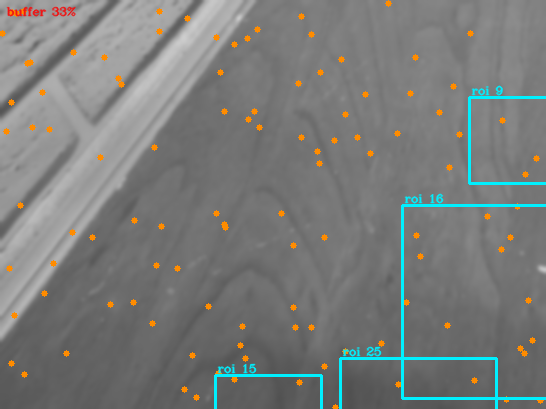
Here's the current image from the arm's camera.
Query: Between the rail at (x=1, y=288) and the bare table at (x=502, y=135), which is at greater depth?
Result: the rail
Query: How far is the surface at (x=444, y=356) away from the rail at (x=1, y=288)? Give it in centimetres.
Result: ~24.0 centimetres
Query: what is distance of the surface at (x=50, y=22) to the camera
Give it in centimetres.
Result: ~30.2 centimetres
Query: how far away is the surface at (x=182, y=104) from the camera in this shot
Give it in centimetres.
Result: ~28.4 centimetres
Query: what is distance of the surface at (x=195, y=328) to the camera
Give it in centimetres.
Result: ~19.8 centimetres
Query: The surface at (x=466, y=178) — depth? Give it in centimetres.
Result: ~20.3 centimetres
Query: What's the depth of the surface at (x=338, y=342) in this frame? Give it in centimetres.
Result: ~17.7 centimetres
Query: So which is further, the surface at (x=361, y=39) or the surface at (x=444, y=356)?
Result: the surface at (x=361, y=39)
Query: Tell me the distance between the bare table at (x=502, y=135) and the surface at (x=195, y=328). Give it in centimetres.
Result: ~16.1 centimetres
